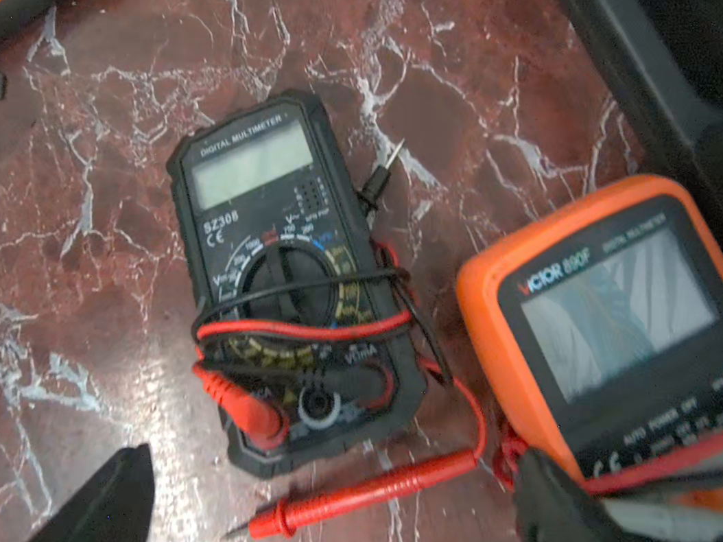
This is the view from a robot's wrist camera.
If this photo were turned upside down, would the orange multimeter at <605, 314> show up to the left or right of the black multimeter at <291, 287>? Answer: left
Reading the scene right to left like a line of text, which comes first, the orange multimeter at <605, 314> or the black multimeter at <291, 287>? Answer: the orange multimeter
